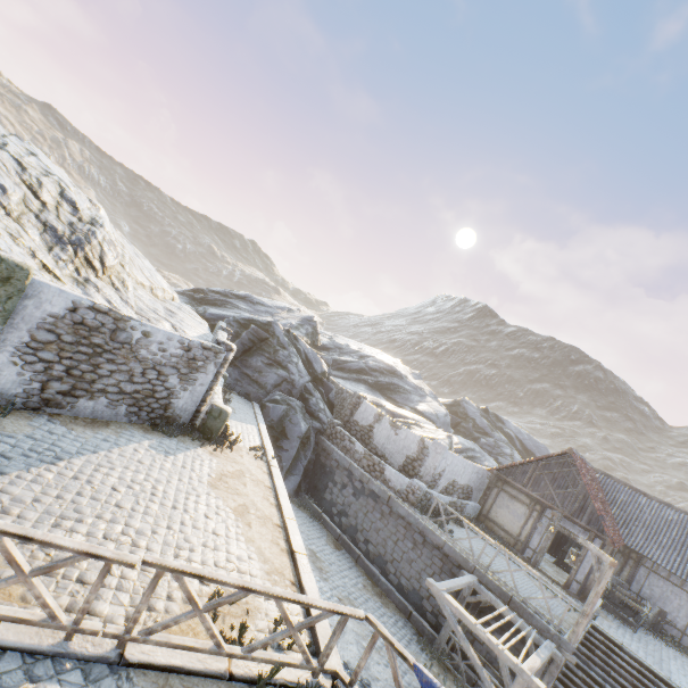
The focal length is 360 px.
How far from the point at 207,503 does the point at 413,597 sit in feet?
34.9

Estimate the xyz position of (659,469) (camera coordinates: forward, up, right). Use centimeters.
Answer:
(7803, -2761, 6905)

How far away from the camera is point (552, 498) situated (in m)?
17.8

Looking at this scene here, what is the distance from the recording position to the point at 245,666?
5.15 metres

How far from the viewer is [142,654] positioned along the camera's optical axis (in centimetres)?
464

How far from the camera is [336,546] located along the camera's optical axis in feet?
55.2

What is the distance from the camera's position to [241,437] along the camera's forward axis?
14.3 metres

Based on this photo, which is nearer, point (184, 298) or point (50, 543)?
point (50, 543)

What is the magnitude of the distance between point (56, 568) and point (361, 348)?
3357 centimetres

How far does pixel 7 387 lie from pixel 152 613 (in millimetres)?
6373

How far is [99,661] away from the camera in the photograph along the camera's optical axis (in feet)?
14.3

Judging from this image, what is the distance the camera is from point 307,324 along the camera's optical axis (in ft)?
100

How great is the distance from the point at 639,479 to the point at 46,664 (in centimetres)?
9418

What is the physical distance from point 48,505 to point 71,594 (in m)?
1.97

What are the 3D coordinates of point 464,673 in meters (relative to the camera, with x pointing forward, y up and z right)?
(12.21, -11.39, 4.16)

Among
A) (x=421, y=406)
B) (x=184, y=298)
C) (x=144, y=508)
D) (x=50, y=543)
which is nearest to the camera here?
(x=50, y=543)

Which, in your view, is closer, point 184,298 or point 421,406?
point 184,298

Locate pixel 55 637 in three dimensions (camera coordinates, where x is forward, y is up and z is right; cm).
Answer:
(434, -353, -346)

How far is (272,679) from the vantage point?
17.0 ft

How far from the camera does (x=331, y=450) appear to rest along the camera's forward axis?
20128 mm

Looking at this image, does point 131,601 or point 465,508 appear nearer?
point 131,601

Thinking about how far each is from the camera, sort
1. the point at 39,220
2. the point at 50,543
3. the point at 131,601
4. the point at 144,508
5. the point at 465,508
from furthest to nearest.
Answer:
the point at 465,508, the point at 39,220, the point at 144,508, the point at 131,601, the point at 50,543

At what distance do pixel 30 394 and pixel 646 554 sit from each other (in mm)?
26829
